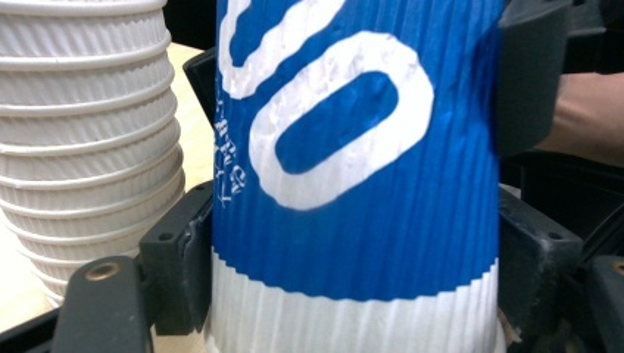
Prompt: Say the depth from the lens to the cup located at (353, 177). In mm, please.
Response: approx. 52 mm

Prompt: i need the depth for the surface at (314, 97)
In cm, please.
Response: approx. 5 cm

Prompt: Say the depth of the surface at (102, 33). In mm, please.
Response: approx. 100 mm

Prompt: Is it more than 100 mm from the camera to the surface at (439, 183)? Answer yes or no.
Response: no

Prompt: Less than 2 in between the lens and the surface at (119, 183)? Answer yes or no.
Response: no

